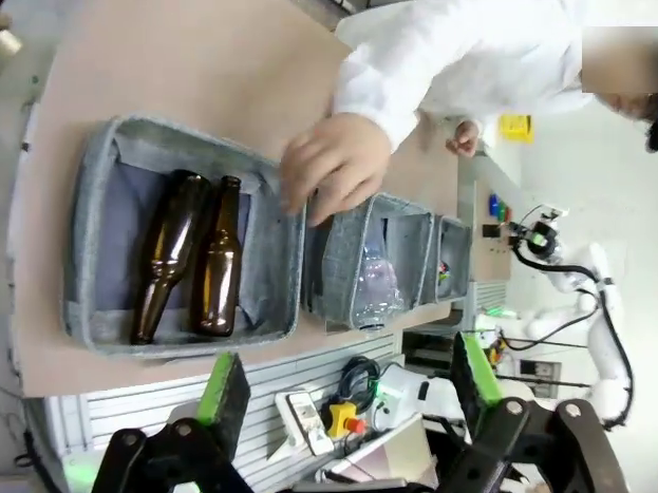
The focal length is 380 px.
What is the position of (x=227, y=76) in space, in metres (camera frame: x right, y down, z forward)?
(-0.141, -0.236, 0.484)

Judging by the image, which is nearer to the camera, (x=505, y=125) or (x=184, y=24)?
(x=184, y=24)

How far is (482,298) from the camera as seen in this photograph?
2.221 m

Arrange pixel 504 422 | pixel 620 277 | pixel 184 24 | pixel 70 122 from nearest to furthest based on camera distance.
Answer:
1. pixel 504 422
2. pixel 70 122
3. pixel 184 24
4. pixel 620 277

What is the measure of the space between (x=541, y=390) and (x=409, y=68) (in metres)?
3.206

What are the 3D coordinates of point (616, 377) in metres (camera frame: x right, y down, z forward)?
(0.729, 0.330, 0.737)

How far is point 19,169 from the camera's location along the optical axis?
27.9 centimetres

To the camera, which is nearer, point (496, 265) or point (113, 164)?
point (113, 164)

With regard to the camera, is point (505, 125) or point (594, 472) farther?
point (505, 125)

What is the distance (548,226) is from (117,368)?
104.3 cm

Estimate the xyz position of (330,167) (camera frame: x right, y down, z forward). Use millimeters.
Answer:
(1, -77, 366)

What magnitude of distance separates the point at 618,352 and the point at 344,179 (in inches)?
35.41

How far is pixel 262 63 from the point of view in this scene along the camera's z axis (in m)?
0.532

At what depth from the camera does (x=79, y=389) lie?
1.089 feet

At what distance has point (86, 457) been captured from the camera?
1.433 feet

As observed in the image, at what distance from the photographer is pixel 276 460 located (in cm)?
76.7

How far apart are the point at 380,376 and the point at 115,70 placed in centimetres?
102.8

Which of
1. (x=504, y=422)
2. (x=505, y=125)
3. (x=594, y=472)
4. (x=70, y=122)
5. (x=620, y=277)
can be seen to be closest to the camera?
(x=594, y=472)

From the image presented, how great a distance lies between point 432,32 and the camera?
0.454 metres

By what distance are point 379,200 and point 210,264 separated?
12.14 inches

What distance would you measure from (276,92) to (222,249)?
27.4 centimetres

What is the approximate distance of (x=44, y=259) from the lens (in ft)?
1.010

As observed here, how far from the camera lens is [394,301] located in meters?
0.670
